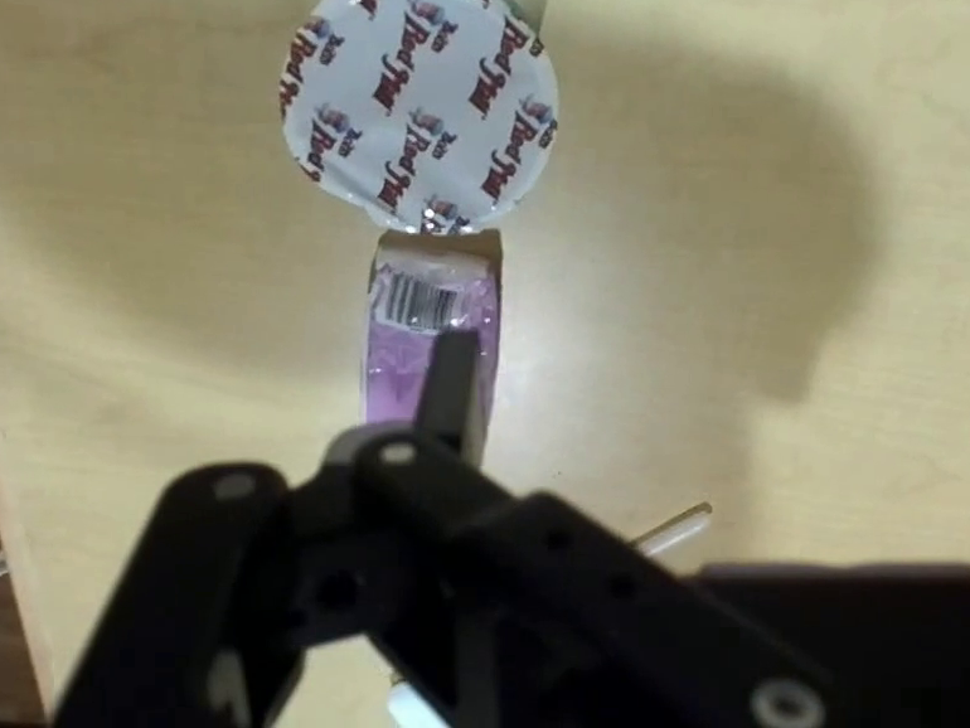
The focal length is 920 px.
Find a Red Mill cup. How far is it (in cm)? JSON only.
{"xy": [415, 81], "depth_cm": 31.7}
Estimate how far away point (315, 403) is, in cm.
48.8
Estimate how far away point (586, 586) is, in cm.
8.5
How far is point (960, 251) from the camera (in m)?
0.441
